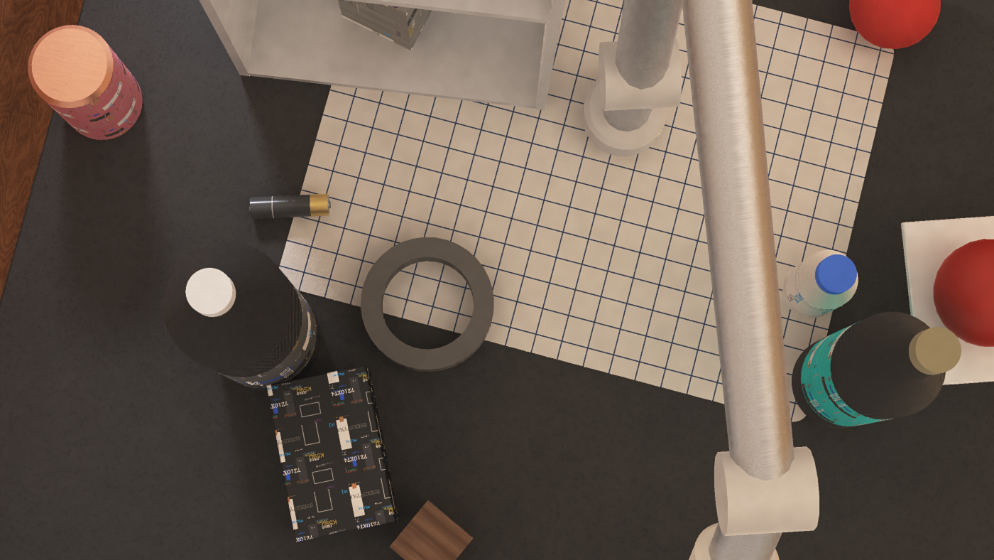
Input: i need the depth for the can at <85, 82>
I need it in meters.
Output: It's about 1.27 m away.
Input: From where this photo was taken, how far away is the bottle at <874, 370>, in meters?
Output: Roughly 1.15 m.
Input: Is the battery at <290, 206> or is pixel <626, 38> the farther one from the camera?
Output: It's the battery at <290, 206>.
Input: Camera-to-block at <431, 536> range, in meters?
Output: About 1.31 m.
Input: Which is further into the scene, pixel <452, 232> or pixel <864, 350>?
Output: Pixel <452, 232> is further.
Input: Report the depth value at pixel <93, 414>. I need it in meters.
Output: Roughly 1.36 m from the viewpoint.
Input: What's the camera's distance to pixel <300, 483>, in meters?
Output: The depth is 1.29 m.
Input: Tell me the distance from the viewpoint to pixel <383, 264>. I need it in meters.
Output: Somewhere near 1.36 m.
